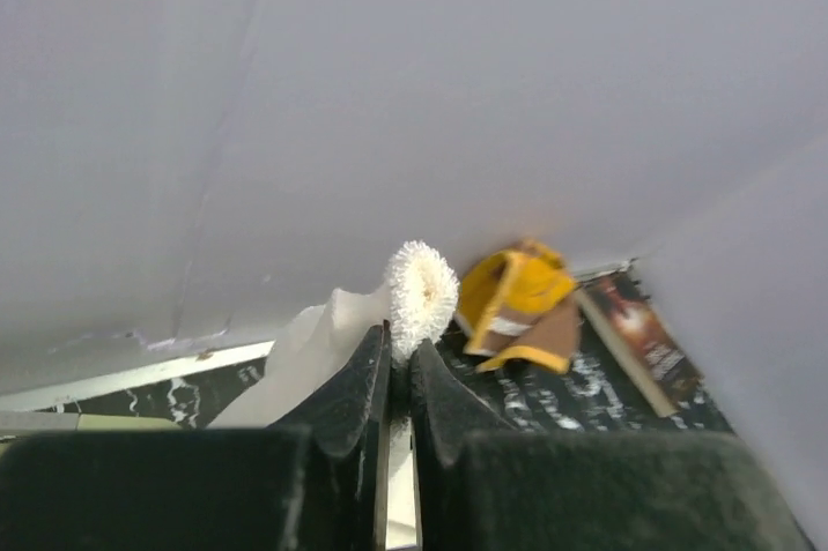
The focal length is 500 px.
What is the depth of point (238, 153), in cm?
28.3
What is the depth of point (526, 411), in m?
0.582
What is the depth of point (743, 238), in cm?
76.2
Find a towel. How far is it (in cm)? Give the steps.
Pixel: (516, 314)
Edges: (516, 357), (519, 241)
Span in the image = sqrt((519 - 516)^2 + (357 - 241)^2) = 116 px
True span ≈ 12.9 cm
Depth = focal length * true span / span in the image = 500 * 12.9 / 116 = 55.6 cm
